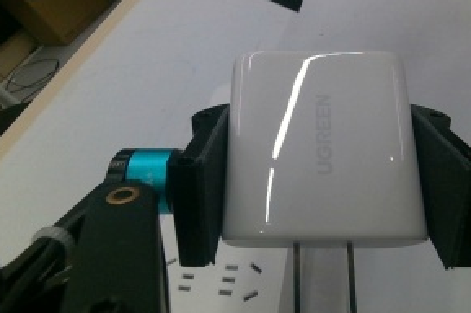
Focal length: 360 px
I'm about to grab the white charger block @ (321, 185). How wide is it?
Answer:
4.9 cm
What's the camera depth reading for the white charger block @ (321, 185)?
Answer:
8.8 cm
